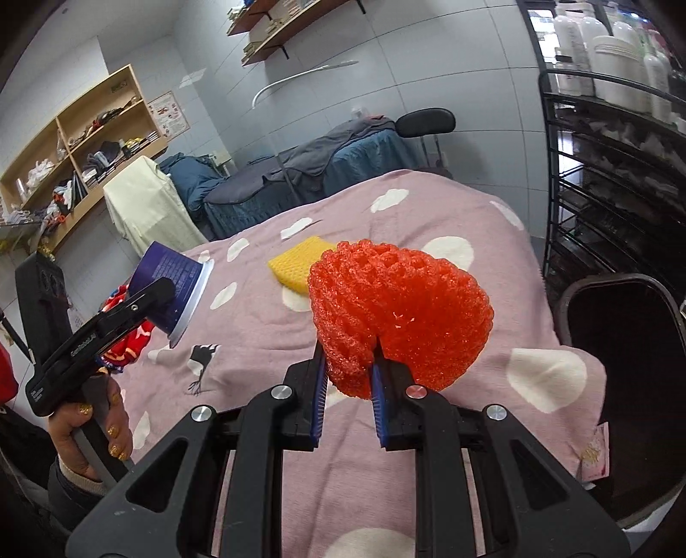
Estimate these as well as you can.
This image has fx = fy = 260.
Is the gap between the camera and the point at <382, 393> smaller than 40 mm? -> no
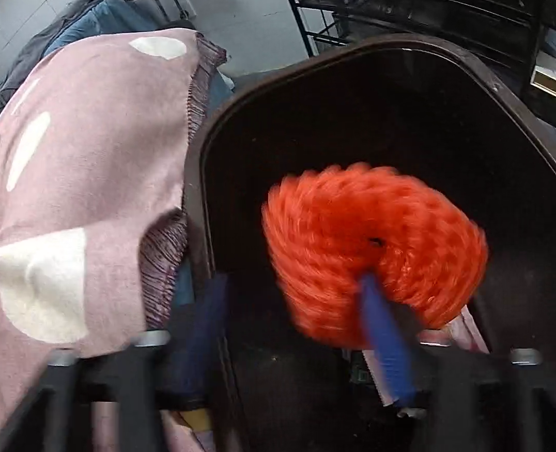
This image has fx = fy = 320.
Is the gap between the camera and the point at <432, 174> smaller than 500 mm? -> yes
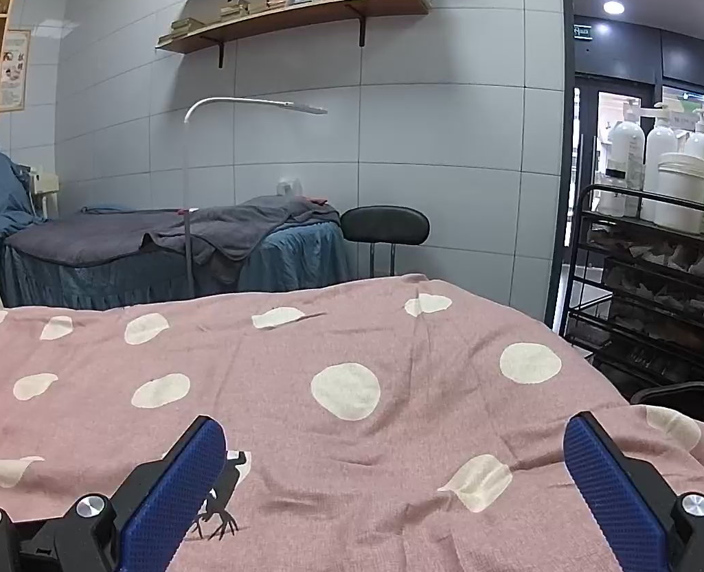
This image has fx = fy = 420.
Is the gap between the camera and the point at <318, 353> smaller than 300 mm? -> no
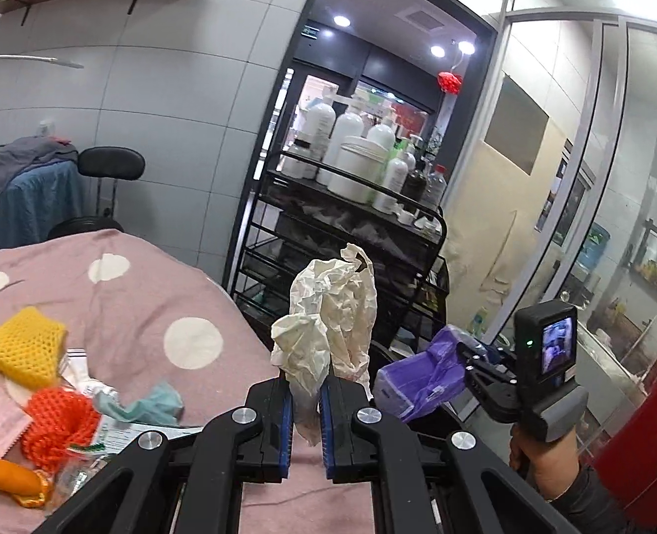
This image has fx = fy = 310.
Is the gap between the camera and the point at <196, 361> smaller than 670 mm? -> yes
